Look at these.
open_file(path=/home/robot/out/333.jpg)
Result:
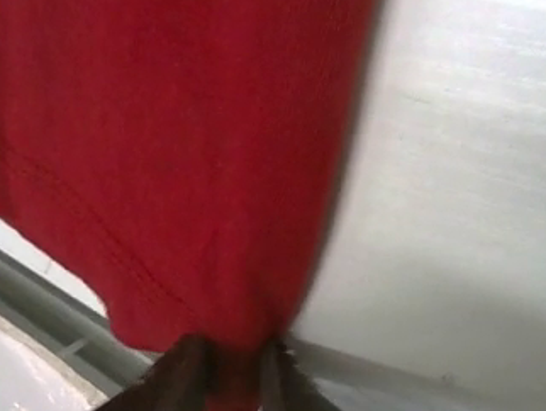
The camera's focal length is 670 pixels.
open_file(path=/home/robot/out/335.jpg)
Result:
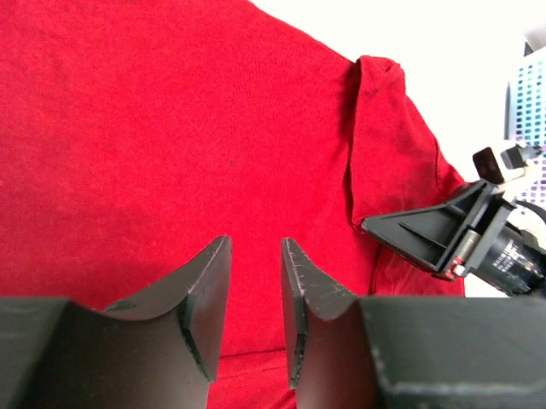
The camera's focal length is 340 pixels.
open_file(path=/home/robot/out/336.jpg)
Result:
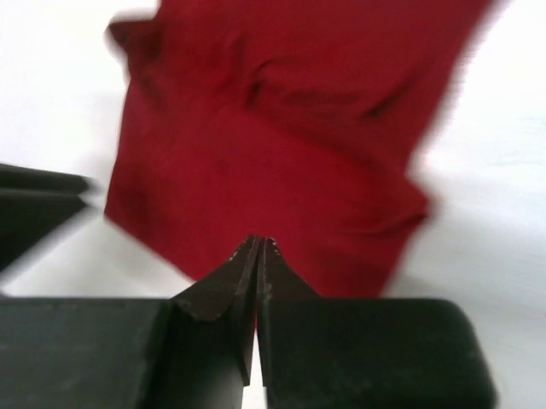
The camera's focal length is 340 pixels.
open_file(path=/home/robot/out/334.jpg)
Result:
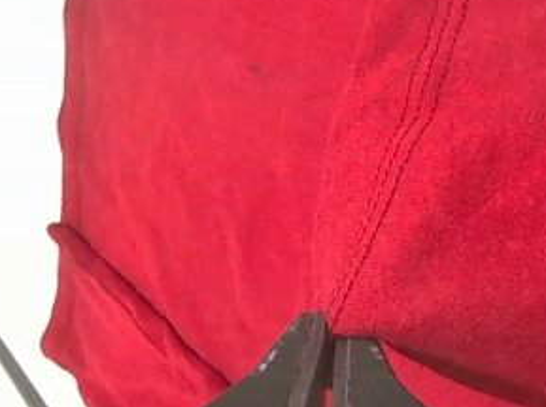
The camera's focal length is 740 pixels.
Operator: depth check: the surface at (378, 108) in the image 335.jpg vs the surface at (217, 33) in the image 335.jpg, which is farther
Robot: The surface at (378, 108) in the image 335.jpg
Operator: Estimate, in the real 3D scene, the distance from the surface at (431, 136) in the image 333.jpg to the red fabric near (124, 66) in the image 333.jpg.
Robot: Around 6.8 cm
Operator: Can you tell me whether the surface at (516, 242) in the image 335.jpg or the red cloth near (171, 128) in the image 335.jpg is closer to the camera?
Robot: The red cloth near (171, 128) in the image 335.jpg
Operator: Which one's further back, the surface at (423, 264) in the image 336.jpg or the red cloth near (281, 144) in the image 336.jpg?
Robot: The red cloth near (281, 144) in the image 336.jpg
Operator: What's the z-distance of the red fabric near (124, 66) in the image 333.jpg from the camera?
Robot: Around 13.9 cm
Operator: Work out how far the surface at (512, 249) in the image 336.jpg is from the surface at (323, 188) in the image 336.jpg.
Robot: Around 11.3 cm
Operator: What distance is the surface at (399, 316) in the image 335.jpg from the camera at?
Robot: Around 3.3 cm
